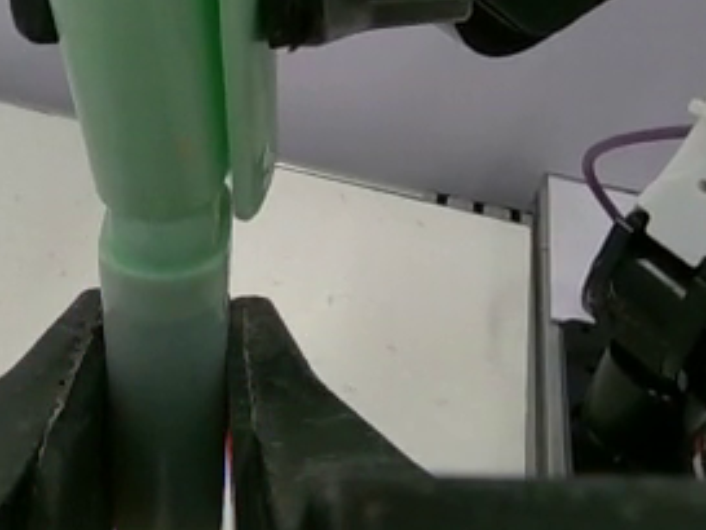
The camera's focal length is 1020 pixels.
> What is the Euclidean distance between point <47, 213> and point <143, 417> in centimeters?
60.9
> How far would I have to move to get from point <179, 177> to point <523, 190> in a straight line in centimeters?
78.0
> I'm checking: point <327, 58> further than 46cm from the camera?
Yes
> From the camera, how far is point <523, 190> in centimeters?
86.2
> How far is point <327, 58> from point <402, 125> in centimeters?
8.3
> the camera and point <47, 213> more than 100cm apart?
No
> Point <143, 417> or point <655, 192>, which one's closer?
point <143, 417>
